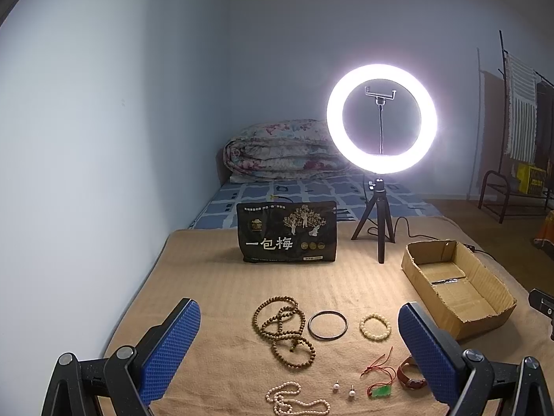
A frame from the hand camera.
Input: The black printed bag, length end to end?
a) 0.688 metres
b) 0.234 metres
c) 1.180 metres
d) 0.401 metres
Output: b) 0.234 metres
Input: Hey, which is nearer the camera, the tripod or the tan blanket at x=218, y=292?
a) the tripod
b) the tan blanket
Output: b) the tan blanket
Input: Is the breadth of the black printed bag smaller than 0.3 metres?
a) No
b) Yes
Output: b) Yes
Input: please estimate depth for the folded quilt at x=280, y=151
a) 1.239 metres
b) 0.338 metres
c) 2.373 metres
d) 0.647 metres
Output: a) 1.239 metres
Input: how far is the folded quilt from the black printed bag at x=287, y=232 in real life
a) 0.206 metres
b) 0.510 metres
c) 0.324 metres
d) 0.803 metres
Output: d) 0.803 metres
